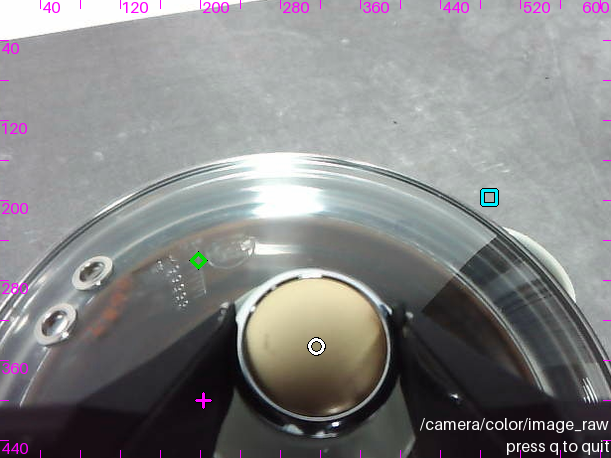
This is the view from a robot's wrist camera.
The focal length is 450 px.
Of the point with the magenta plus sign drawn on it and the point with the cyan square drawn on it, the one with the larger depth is the point with the cyan square drawn on it.
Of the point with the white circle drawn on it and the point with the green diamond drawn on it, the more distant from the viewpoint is the point with the green diamond drawn on it.
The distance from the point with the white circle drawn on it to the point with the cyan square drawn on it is 35.4 centimeters.
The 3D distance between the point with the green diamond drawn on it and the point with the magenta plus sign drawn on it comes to 8.4 centimeters.
